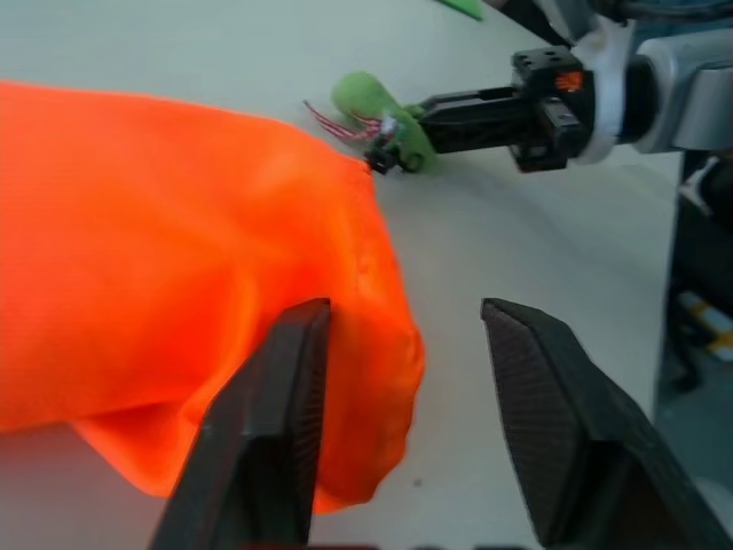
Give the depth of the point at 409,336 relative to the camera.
The depth is 10.0 cm.

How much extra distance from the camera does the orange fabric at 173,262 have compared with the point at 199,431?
3.4 cm more distance.

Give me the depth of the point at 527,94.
I'd say 23.5 cm.

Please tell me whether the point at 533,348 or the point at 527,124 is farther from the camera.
It's the point at 527,124.

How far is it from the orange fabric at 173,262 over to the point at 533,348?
Roughly 7.5 cm in a straight line.

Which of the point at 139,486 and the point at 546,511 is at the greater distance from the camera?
I'd go with the point at 139,486.

